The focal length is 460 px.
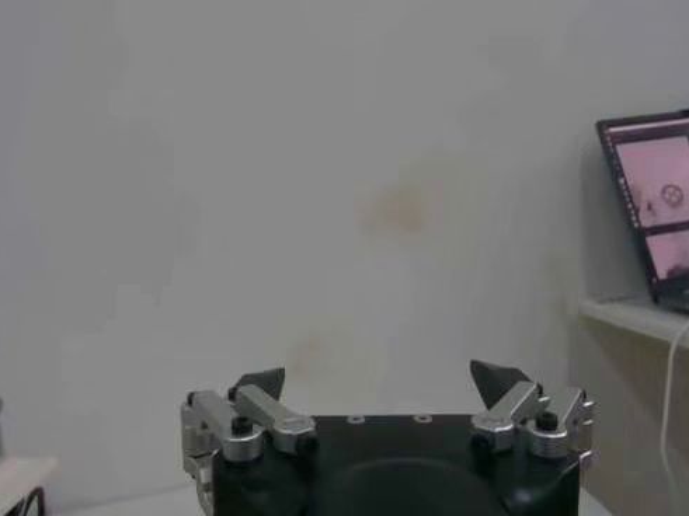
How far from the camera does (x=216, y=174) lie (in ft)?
1.930

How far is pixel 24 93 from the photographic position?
1.818 ft

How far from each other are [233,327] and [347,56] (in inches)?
15.02

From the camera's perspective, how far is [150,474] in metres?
0.600

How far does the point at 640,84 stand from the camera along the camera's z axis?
67.0 centimetres

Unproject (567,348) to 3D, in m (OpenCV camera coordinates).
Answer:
(0.334, 0.135, 0.677)

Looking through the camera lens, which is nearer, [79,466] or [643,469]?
[79,466]

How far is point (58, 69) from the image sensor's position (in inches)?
21.94

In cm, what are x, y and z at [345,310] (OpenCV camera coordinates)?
(0.2, 7.1, 62.5)

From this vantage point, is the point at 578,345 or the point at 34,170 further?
the point at 578,345

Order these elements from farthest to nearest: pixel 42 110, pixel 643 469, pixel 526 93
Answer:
pixel 643 469 > pixel 526 93 > pixel 42 110

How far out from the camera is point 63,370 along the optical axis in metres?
0.577

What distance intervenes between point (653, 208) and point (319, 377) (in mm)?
507

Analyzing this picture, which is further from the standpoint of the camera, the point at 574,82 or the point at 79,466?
the point at 574,82

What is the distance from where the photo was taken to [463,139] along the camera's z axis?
63.4cm

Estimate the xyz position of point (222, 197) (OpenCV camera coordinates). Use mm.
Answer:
(-154, -77, 591)

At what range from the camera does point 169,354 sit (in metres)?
0.594

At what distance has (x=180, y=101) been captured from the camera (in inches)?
22.72

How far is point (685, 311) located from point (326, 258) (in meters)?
0.441

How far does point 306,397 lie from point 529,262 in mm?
369

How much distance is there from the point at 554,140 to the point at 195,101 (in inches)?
19.37

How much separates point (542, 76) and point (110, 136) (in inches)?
22.82

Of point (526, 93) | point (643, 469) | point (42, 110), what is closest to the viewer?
point (42, 110)
